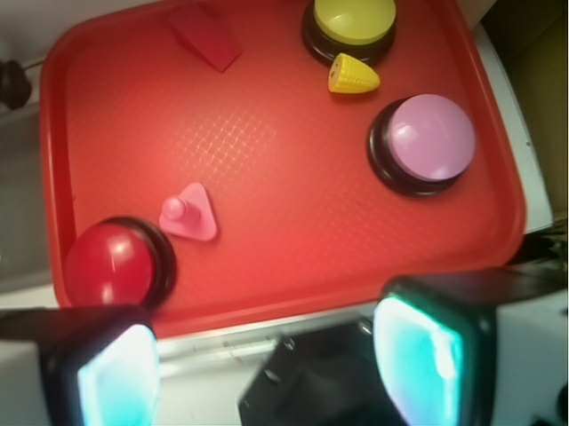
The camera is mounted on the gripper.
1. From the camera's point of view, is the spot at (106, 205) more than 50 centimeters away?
No.
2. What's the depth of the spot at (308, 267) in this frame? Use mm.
Roughly 245 millimeters.
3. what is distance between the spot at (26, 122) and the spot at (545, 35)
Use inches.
Roughly 20.4 inches.
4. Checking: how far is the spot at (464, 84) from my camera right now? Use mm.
Roughly 266 millimeters.
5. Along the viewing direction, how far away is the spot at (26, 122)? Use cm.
Roughly 26.1 centimeters.
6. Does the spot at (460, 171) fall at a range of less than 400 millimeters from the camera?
Yes.
